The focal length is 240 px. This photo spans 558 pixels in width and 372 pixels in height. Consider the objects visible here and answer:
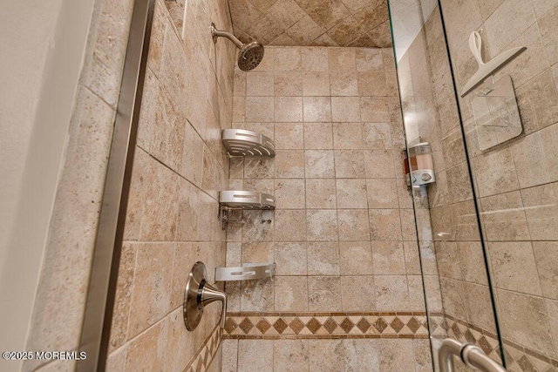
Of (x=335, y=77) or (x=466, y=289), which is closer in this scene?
(x=466, y=289)

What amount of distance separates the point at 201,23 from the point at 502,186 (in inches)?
43.9

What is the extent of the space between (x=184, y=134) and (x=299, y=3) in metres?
1.05

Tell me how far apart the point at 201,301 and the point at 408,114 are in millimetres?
839

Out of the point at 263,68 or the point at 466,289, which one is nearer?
the point at 466,289

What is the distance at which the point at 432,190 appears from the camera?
0.67 meters

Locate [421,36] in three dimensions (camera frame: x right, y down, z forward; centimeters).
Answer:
(41, -44, 69)

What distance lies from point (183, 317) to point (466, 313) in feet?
2.24

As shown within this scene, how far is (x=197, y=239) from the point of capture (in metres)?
0.75

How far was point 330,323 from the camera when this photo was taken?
1.18 m

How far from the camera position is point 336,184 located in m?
1.33

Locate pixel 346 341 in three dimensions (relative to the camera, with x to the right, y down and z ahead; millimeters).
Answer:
(333, 766, 1164)

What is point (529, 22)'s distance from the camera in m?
0.71

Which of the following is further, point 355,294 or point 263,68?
point 263,68

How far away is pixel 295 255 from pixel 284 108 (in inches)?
33.3

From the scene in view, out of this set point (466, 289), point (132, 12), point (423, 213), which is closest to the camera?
point (132, 12)

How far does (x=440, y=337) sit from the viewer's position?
1.81 ft

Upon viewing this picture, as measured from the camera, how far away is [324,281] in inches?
47.9

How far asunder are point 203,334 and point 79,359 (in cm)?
61

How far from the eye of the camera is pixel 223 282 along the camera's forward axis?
1163 millimetres

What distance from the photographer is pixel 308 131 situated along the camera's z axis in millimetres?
1387

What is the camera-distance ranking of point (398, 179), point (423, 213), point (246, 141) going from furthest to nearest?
point (398, 179)
point (246, 141)
point (423, 213)

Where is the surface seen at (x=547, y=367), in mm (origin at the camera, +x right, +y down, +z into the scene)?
(680, 459, 597)
